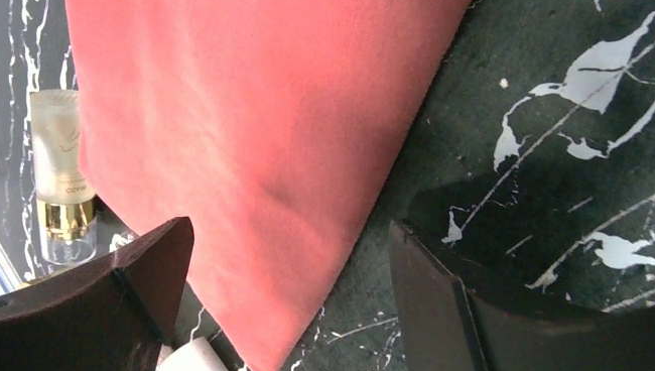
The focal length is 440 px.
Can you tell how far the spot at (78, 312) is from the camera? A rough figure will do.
7cm
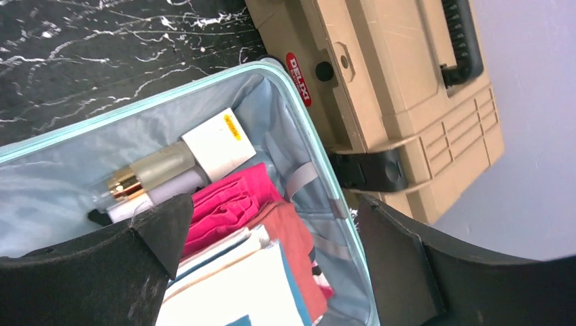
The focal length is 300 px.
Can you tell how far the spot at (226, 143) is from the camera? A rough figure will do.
40cm
